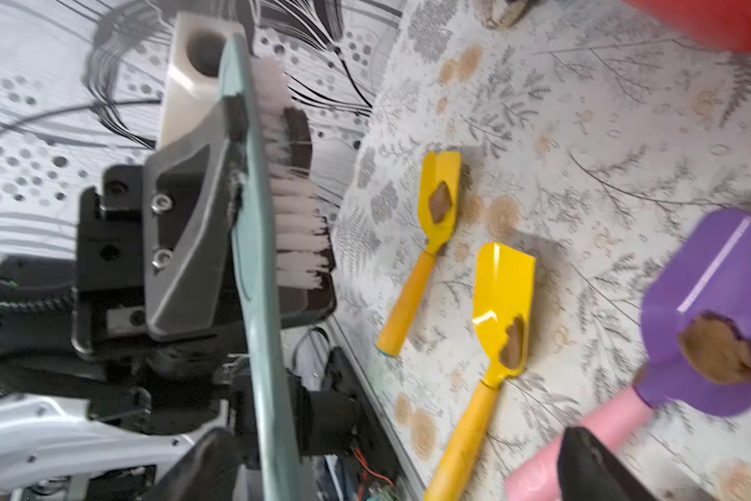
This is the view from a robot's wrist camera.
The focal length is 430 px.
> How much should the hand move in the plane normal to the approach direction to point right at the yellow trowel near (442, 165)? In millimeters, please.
43 right, then 70 down
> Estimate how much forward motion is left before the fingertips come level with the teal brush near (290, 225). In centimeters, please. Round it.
6
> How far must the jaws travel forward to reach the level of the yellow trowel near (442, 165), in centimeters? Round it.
35
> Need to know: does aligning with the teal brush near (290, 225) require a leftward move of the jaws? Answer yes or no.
Yes
